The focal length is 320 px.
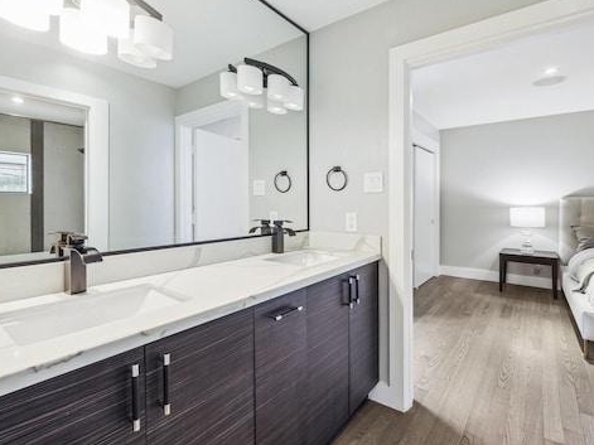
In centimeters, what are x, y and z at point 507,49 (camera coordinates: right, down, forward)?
(168, -138, 256)

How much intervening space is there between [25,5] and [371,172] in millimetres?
1655

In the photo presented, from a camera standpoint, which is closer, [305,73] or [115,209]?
[115,209]

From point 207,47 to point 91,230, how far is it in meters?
1.06

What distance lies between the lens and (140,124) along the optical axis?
1.35 metres

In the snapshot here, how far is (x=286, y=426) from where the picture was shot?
1.21 metres

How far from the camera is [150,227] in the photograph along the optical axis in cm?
137

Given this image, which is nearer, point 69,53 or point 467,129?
point 69,53

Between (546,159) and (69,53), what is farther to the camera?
(546,159)

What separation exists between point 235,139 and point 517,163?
181 inches

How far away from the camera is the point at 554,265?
4101 millimetres

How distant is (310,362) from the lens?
1341mm

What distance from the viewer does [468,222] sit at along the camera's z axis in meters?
5.14

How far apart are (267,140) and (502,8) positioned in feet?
4.44

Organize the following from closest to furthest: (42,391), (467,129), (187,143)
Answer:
(42,391)
(187,143)
(467,129)

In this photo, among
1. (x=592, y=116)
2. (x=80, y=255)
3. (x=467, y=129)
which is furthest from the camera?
(x=467, y=129)

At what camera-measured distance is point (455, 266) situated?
17.4 ft

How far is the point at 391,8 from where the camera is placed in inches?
71.9

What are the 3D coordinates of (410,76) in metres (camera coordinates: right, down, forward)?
(0.65, -0.84, 1.83)

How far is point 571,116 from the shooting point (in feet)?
14.3

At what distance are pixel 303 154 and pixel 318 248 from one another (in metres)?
0.65

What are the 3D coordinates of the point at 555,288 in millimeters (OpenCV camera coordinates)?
(3215, 811, 4119)

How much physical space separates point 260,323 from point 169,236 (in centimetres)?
64
